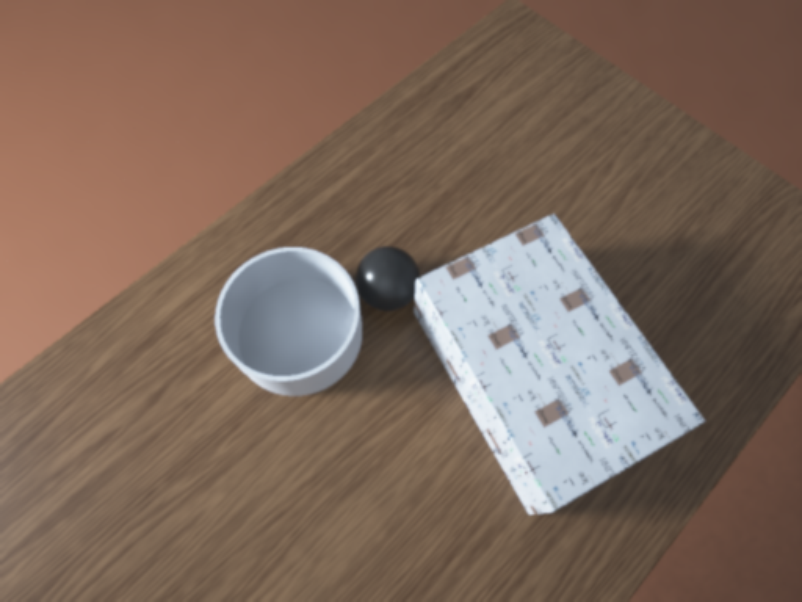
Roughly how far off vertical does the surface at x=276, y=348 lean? About 90 deg
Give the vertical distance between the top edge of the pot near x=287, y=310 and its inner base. About 62 mm
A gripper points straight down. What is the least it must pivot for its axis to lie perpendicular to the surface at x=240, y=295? About 89 deg
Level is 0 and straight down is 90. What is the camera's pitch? About 67 deg
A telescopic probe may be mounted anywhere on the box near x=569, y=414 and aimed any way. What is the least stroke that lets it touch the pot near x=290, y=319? About 56 mm
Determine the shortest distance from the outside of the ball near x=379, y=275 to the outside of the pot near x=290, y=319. About 5 mm
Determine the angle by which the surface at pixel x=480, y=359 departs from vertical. About 90 deg
